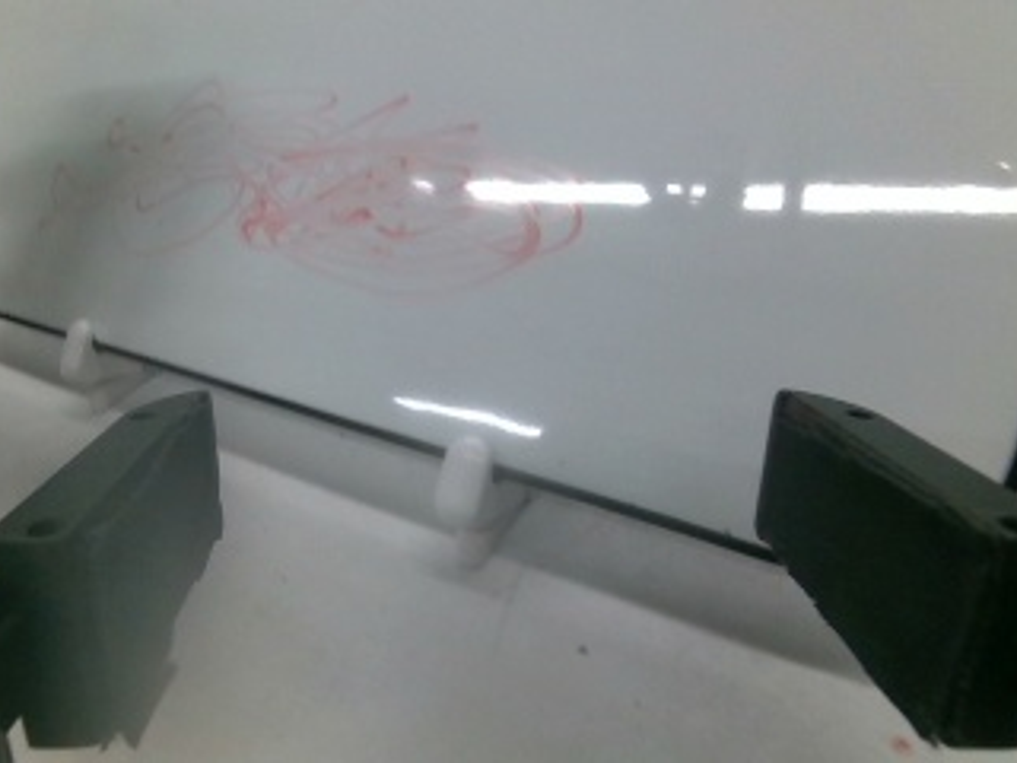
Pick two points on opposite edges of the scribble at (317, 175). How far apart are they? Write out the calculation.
Actual size ≈ 5.2 cm
Edges: (306, 265), (328, 95)
Size in pixels = sqrt((328 - 306)^2 + (265 - 95)^2) = 171 px
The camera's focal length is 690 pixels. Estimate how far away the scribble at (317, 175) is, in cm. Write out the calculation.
Distance = focal length * actual size / size in pixels = 690 * 5.2 / 171 = 21.0 cm
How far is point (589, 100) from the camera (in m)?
0.167
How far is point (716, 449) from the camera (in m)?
0.147
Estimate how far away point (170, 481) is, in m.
0.085
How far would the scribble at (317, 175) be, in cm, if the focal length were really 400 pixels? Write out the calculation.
Distance = focal length * actual size / size in pixels = 400 * 5.2 / 171 = 12.2 cm
